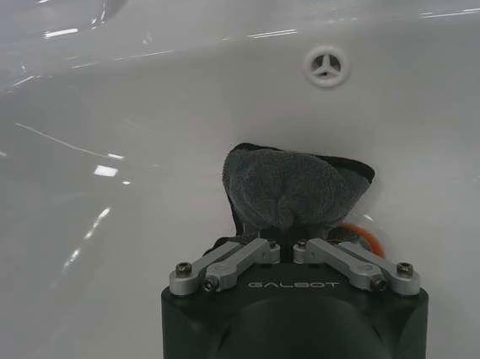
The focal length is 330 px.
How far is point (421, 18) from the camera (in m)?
0.176
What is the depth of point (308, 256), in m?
0.149
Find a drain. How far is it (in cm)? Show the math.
Location: (326, 67)
Opposite edges: (305, 60), (348, 74)
Size in the image = √((348 - 305)² + (74 - 60)²) = 45 px
True size ≈ 2.8 cm
Depth = focal length × true size / size in the image = 330 × 2.8 / 45 = 20.5 cm
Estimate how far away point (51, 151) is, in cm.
26.8
